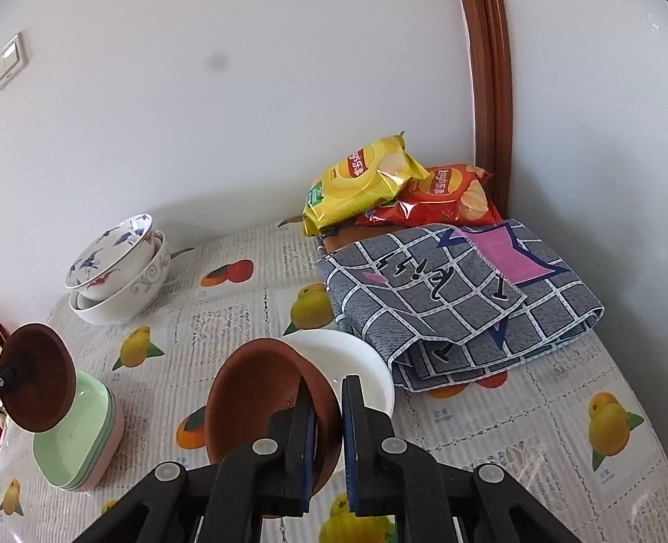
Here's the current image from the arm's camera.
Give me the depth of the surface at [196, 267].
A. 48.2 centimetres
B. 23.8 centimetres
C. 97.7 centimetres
A. 48.2 centimetres
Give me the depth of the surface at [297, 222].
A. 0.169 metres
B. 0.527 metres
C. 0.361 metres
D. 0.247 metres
B. 0.527 metres
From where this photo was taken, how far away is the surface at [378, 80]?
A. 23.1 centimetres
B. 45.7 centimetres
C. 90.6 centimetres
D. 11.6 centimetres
B. 45.7 centimetres
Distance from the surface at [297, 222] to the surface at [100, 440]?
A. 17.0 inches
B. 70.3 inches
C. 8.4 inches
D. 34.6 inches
A. 17.0 inches
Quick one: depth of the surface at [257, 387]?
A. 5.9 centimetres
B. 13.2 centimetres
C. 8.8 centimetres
B. 13.2 centimetres
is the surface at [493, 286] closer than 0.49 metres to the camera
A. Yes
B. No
A. Yes
